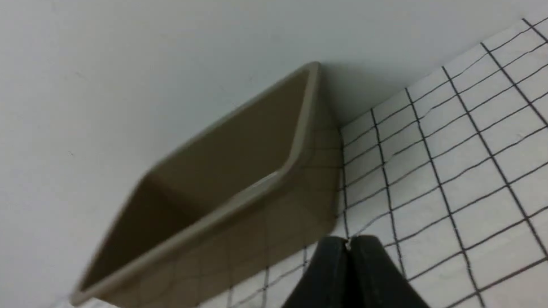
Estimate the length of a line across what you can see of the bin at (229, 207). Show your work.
Physical size ≈ 31.7 cm
Edge pixels: (76, 305), (339, 134)
Size in pixels = sqrt((339 - 76)^2 + (305 - 134)^2) = 314 px
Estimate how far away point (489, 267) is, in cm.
33.1
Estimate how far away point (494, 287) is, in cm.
31.8
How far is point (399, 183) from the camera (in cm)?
46.6
